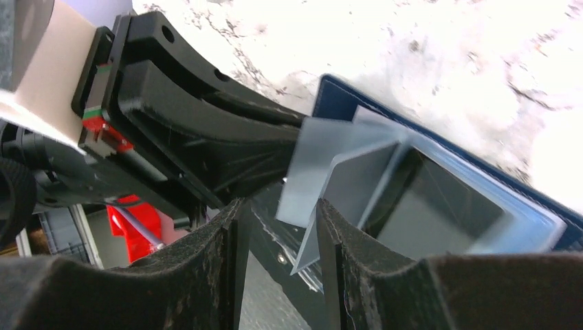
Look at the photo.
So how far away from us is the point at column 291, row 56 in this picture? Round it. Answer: About 9 inches.
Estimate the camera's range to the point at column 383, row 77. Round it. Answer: About 7 inches.
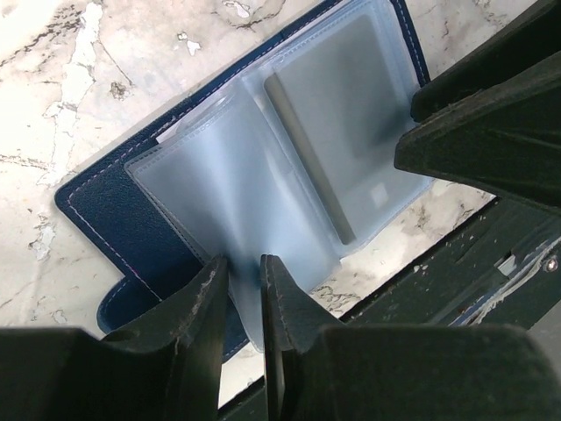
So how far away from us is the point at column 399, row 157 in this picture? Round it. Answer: About 6 inches.
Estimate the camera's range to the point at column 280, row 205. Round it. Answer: About 6 inches.
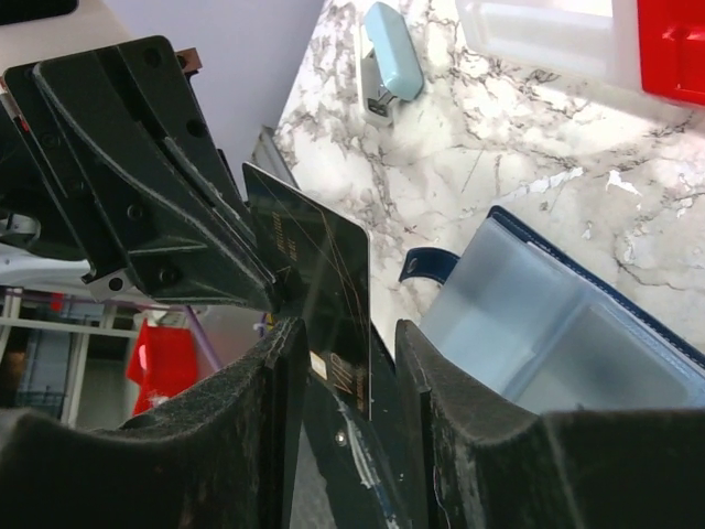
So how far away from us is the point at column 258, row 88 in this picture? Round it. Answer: About 26 inches.
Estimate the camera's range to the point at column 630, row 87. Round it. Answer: About 7 inches.
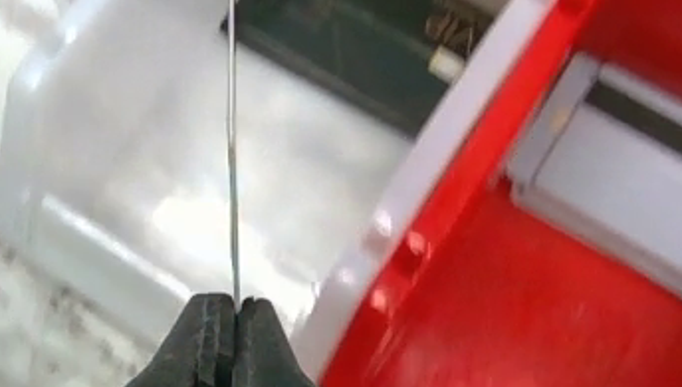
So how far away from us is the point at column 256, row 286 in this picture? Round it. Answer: About 12 inches.
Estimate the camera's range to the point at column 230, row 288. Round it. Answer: About 12 inches.
